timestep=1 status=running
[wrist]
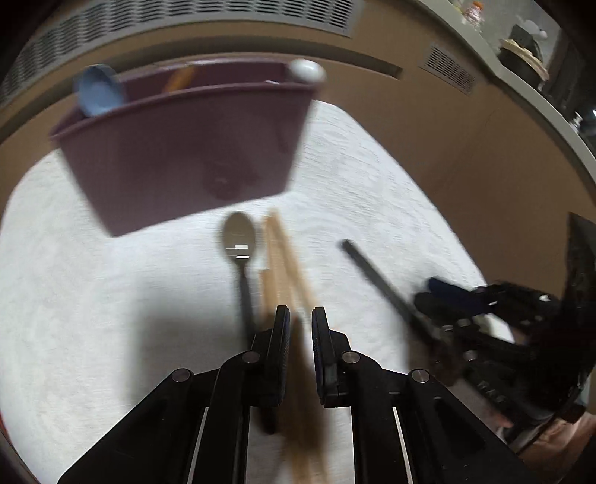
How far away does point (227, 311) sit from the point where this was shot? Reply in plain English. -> 5.6 in from the camera.
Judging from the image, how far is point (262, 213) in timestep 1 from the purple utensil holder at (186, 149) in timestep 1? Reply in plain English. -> About 3.4 in.
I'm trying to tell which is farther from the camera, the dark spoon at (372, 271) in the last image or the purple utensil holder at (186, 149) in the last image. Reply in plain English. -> The dark spoon, it's more distant.
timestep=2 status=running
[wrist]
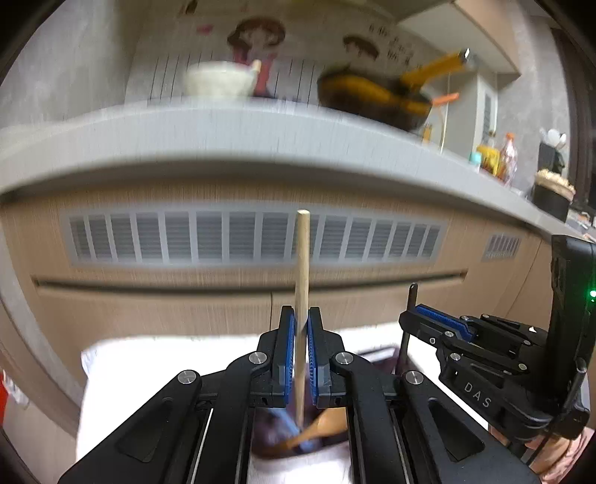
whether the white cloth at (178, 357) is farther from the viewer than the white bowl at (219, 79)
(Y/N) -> Y
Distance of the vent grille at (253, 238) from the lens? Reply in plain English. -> Depth: 10.3 in.
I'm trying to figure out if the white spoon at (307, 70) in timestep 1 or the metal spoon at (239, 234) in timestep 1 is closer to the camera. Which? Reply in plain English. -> The white spoon is in front.
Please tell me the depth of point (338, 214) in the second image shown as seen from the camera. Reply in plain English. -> Roughly 10.9 in from the viewpoint.
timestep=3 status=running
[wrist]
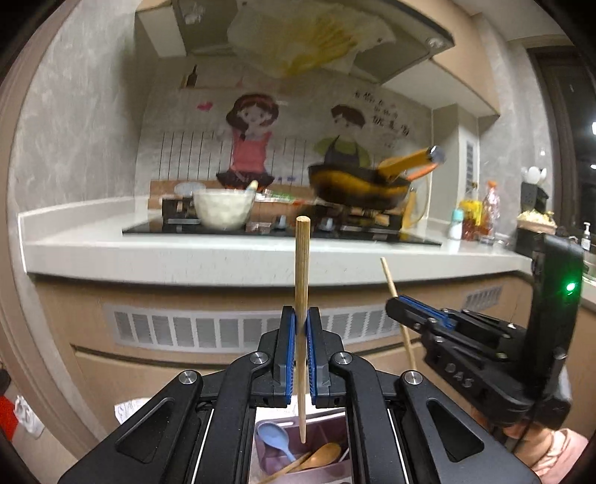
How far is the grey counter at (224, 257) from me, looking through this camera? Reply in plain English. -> It's about 11.1 in away.
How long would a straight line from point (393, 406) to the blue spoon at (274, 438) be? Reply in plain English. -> About 10.7 in.
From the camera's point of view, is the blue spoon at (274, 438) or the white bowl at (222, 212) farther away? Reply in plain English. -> Looks like the white bowl.
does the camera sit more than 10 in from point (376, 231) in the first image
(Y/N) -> N
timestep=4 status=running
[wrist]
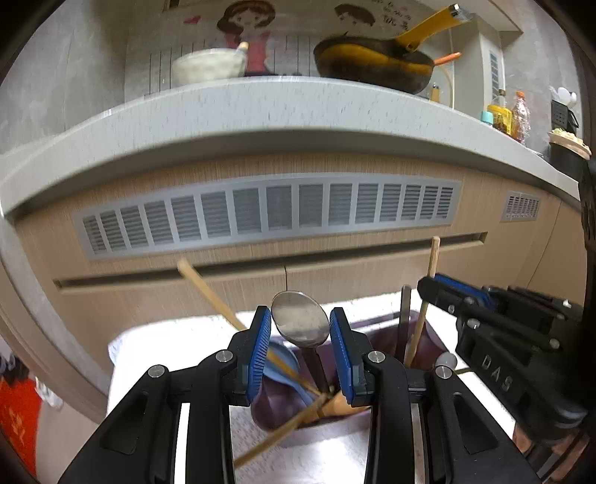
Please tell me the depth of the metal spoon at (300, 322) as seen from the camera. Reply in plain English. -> Approximately 5.1 in.
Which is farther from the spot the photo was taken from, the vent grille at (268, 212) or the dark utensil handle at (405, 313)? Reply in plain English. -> The vent grille, by depth.
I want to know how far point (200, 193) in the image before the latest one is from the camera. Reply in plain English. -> 13.6 in from the camera.
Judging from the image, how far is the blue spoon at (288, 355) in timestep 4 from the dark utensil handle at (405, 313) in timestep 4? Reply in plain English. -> I'd say 5.0 in.
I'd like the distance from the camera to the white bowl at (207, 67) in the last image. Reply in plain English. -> Somewhere near 8.2 in.
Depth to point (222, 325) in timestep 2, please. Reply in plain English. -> Roughly 12.2 in.
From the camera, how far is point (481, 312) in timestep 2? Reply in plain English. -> Point (481, 312) in timestep 2 sits about 22.0 in away.
